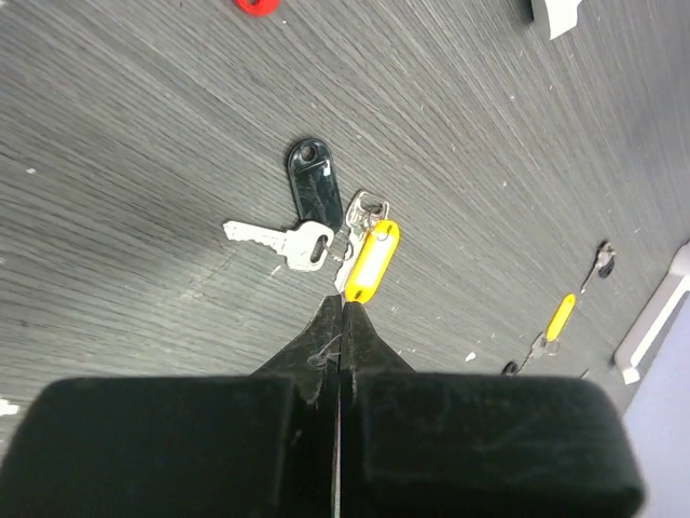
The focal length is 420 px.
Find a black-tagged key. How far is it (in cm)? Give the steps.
Pixel: (309, 159)
Edge pixels: (305, 139), (321, 222)
Size in the image = sqrt((321 - 305)**2 + (222 - 139)**2) = 85 px
Real size ~ 3.9 cm
Distance = focal length * real size / size in the image = 420 * 3.9 / 85 = 19.3 cm
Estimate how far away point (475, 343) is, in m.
0.32
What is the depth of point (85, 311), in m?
0.15
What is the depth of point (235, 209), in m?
0.17
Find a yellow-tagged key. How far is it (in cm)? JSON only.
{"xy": [380, 247], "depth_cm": 22.2}
